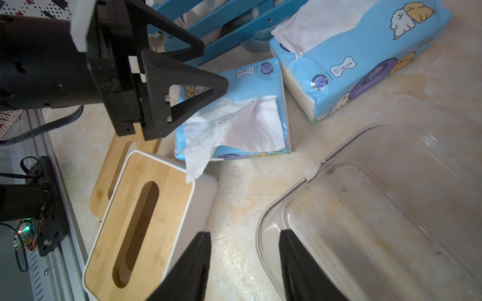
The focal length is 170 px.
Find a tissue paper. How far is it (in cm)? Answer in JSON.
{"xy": [241, 124], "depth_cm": 16.7}
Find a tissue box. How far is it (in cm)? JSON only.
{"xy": [330, 75], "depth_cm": 16.7}
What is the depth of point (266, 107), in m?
0.181
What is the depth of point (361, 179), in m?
0.190
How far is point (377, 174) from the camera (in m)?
0.186
